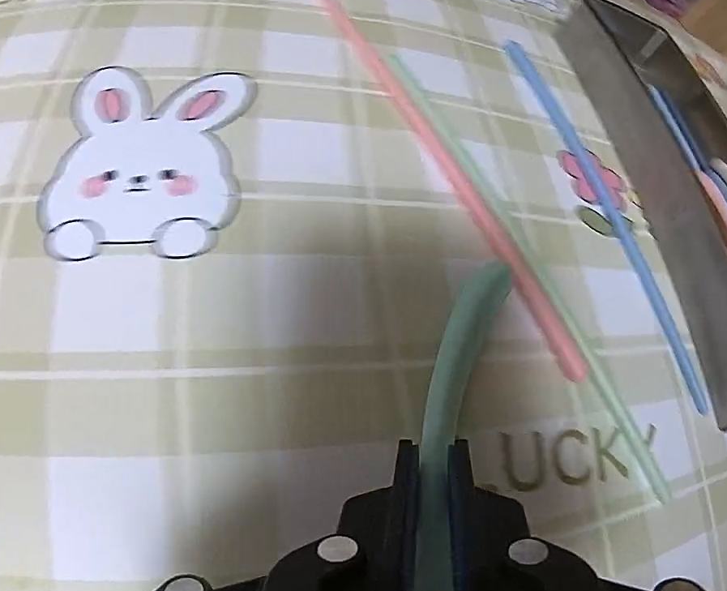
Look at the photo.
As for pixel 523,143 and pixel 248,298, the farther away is pixel 523,143.
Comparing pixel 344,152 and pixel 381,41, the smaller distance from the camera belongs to pixel 344,152.
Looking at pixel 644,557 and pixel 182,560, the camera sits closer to pixel 182,560.
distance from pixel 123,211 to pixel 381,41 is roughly 150 mm
